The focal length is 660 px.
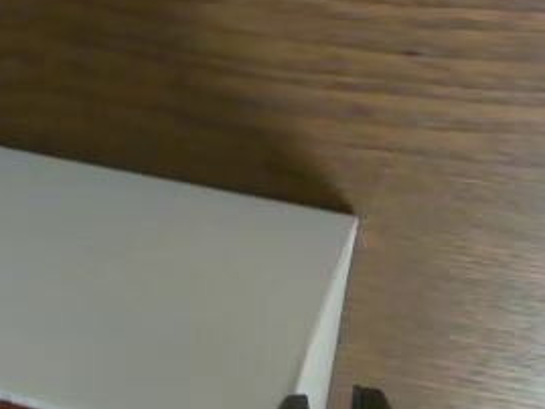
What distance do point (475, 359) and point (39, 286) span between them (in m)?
0.12

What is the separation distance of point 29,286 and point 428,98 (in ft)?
0.33

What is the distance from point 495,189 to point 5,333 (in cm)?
11.5

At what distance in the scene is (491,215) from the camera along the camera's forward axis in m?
0.16

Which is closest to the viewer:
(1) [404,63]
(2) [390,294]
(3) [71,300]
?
(3) [71,300]

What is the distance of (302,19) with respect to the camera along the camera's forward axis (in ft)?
0.53

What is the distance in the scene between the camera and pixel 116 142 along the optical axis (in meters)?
0.18

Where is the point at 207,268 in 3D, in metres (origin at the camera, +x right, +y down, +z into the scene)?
(-0.013, 0.013, 0.137)

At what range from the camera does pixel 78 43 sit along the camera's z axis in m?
0.18

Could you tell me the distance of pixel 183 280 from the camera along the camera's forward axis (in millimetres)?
131

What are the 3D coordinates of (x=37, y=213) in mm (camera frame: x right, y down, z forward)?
(-53, 2, 153)

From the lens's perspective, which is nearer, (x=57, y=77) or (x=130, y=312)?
(x=130, y=312)

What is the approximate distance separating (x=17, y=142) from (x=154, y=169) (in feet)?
0.14

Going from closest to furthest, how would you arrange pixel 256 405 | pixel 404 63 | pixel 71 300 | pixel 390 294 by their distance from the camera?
1. pixel 256 405
2. pixel 71 300
3. pixel 404 63
4. pixel 390 294

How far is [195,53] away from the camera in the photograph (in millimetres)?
170

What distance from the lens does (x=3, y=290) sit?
123 mm

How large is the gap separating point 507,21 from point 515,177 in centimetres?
3.8

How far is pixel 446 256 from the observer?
17.1 cm

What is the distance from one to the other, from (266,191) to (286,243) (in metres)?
0.03

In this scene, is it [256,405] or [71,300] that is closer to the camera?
[256,405]

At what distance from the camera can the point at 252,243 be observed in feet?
0.49

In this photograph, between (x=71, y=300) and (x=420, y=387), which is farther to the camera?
(x=420, y=387)

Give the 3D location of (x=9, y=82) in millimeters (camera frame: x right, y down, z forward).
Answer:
(-72, -34, 186)
